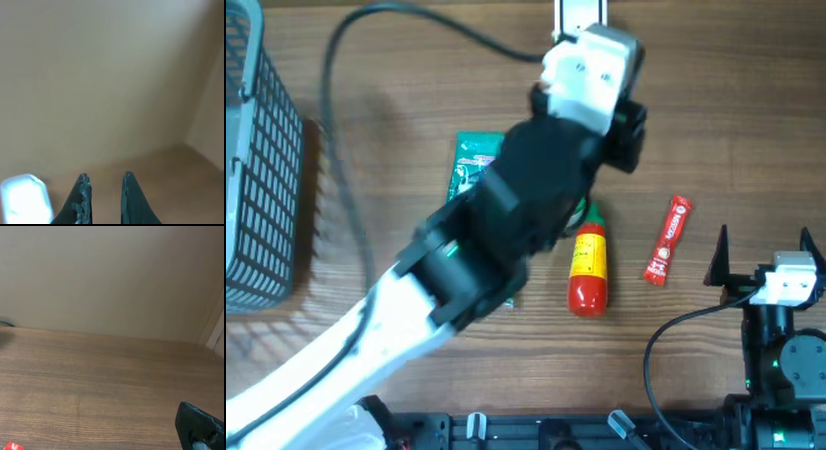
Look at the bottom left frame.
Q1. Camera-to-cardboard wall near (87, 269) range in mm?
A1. 567 mm

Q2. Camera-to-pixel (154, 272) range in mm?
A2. 620 mm

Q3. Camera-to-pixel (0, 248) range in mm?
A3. 486 mm

